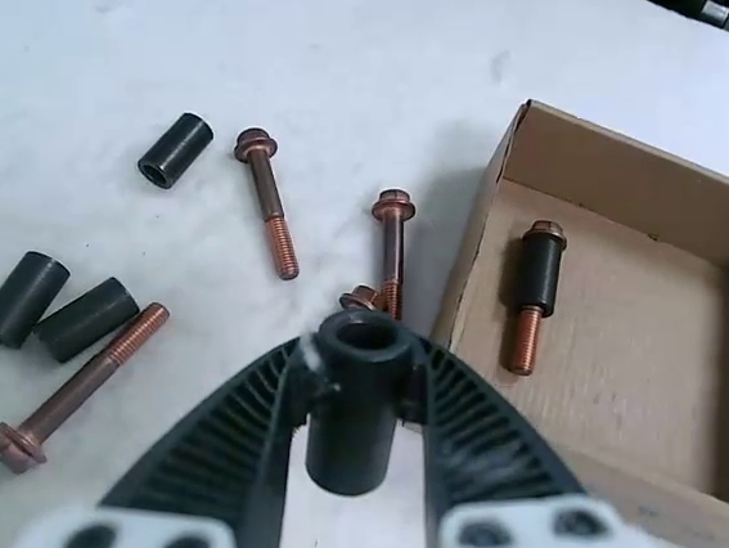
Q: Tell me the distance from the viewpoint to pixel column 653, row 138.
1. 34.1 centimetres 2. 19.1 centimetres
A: 1
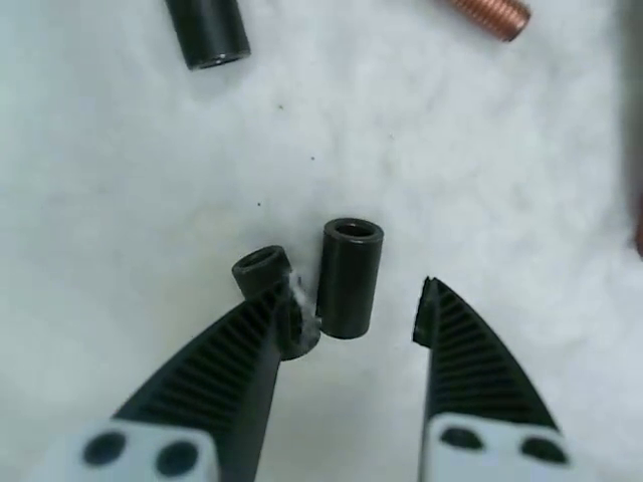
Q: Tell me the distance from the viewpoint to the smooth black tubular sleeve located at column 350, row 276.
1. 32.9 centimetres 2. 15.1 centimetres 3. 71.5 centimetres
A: 2
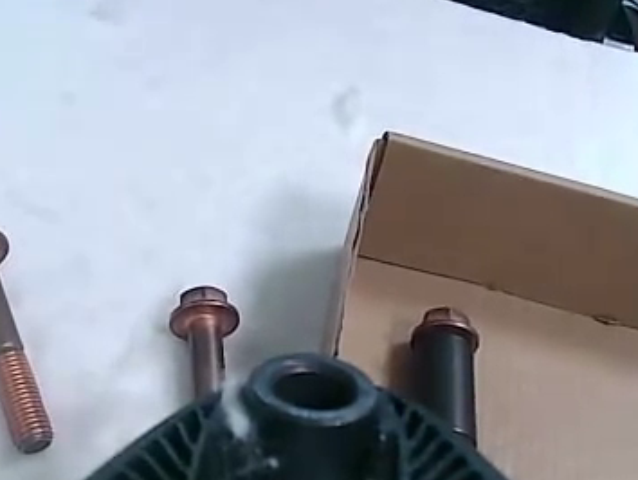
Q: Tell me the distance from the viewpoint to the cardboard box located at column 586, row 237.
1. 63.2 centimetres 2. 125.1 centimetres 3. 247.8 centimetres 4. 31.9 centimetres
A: 4
